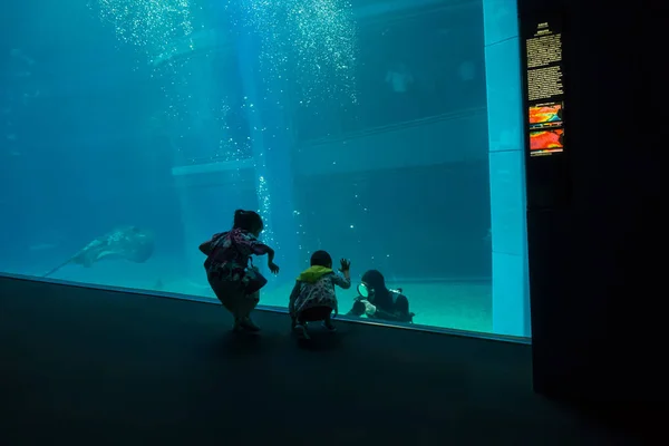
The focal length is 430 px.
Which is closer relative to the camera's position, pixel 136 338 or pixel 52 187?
pixel 136 338

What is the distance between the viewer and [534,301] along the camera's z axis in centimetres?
219

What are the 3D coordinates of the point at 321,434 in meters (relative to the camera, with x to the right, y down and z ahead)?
(-0.06, 0.97, 1.98)

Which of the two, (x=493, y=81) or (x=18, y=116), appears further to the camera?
(x=18, y=116)

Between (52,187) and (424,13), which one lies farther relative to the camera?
(52,187)

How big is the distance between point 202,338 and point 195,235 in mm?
32402

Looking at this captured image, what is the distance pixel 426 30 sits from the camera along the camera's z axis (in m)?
20.5

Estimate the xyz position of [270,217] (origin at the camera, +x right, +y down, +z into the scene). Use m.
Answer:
(-3.03, -0.24, 20.41)

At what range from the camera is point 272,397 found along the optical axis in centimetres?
238

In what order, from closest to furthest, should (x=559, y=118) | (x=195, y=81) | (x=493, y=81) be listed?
(x=559, y=118) → (x=493, y=81) → (x=195, y=81)

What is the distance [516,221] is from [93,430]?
767 centimetres

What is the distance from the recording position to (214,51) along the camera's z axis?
91.4 ft

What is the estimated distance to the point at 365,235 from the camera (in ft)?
81.4

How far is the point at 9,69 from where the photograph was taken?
40.1m

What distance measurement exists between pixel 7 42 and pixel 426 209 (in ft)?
136

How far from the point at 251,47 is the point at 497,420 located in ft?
95.6

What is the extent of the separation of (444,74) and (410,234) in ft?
26.4

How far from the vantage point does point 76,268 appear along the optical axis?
126 feet

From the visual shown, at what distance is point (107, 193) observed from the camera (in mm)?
50281

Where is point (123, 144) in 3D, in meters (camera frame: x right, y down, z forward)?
(-21.88, -8.14, 44.75)

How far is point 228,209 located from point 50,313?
25.1 metres

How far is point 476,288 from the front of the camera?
18578 mm

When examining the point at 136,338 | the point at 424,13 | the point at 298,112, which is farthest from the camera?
the point at 298,112
